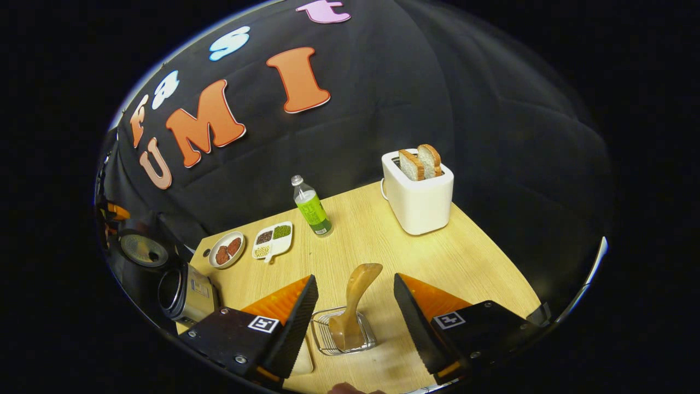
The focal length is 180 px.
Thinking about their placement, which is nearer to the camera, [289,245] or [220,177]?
[289,245]

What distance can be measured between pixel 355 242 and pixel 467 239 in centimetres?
28.5

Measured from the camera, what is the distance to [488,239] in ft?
1.018

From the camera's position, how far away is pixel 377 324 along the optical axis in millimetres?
244

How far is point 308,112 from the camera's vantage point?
516 millimetres

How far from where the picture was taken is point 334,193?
2.398 ft

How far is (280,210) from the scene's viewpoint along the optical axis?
729 millimetres

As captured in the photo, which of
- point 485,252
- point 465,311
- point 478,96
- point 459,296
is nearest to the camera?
point 465,311

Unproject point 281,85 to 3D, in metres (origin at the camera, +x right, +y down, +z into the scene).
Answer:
(-0.236, -0.436, 0.433)

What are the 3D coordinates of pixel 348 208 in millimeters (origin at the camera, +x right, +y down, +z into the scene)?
(-13, 31, 591)

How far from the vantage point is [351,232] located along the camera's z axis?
0.487 metres

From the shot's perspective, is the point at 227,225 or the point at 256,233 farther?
the point at 227,225

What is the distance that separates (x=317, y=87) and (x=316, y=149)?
261 mm

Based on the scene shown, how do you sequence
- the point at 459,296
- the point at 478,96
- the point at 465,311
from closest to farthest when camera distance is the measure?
1. the point at 465,311
2. the point at 459,296
3. the point at 478,96

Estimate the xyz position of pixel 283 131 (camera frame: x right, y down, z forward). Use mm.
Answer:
(-240, -275, 537)

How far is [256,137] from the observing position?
0.526 metres

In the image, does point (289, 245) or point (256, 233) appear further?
point (256, 233)

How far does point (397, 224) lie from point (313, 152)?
406 mm

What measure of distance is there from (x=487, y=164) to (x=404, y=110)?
0.402m

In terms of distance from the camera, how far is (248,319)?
0.200ft

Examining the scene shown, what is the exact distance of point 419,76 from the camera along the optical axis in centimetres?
47.6

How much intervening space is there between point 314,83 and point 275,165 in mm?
367

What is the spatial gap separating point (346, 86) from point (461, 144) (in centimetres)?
52.3
